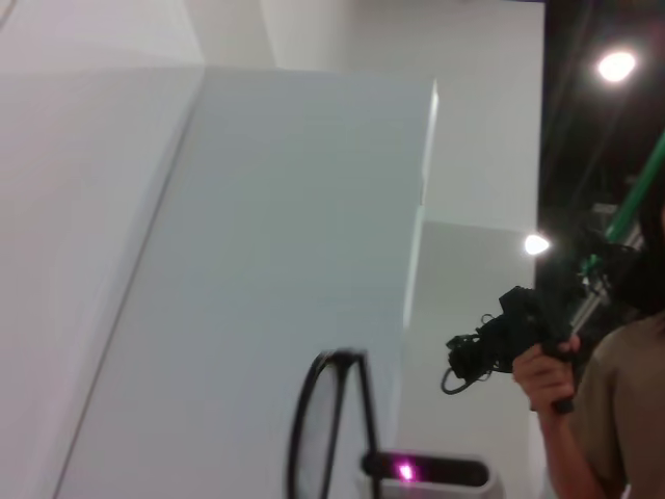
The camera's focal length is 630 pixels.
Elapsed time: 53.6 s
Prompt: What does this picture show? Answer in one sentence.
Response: A person at the right edge holds up a black handheld device beside large white panels, with a dark ceiling and bright lights behind.

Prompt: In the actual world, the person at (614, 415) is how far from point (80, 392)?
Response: ~0.700 m

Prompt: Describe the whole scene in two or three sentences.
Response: Large pale panels fill most of the view, with a dark area and bright round lights at the upper right. A person in a tan shirt, only partly in view, holds a black device with cables at the right. Near the bottom are a blurry black looped frame and a white object with a dark strip and a glowing pink light.

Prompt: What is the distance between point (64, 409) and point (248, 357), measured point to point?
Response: ~0.225 m

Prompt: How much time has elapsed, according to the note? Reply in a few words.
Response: 53.6 seconds

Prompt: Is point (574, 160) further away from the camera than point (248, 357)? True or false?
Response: true

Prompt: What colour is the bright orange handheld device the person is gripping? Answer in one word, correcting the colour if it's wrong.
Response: Black

